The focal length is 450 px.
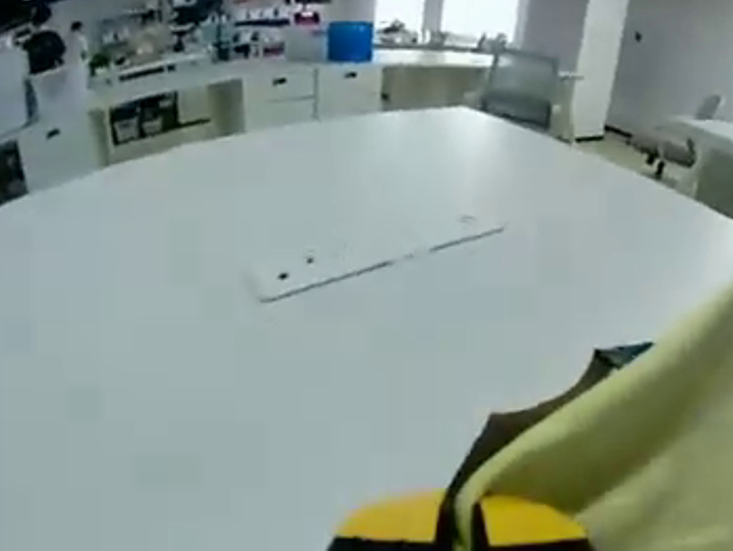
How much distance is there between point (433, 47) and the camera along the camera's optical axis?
4551mm

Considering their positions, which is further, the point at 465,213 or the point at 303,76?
the point at 303,76

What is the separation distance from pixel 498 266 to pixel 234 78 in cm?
207.6

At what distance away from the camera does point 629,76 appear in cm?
416.5

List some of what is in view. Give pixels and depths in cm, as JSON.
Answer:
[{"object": "white table", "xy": [80, 383], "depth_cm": 29.6}]

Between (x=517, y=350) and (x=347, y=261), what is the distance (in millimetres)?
189

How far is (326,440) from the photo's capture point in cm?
25.8

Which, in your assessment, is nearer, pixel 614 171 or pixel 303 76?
pixel 614 171

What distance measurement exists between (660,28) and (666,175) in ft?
8.239

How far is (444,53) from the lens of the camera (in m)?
3.513

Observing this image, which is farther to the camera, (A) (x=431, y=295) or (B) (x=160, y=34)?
(B) (x=160, y=34)

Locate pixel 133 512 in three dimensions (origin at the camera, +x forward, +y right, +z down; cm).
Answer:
(20.9, -14.6, 13.1)

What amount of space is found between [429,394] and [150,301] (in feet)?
0.900

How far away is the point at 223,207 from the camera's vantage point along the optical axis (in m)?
0.566

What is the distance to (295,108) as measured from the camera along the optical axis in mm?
2234

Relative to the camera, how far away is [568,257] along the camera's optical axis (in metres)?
0.446

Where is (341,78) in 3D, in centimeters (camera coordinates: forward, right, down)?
(227.1, -17.5, -106.9)

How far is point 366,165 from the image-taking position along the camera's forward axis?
0.692m
